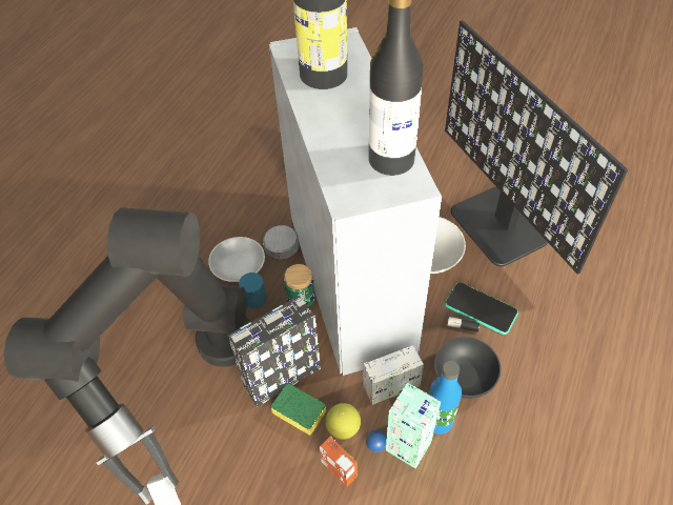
Input: Give me the difference in range between the monitor located at x=525, y=162 and the box located at x=411, y=424, the first being farther.
Output: 28 cm
Input: Camera-to-battery located at x=463, y=324 range?
Output: 145 cm
Input: Please tell me the depth of the jar located at x=300, y=283 as seen from the camera.
Output: 144 cm
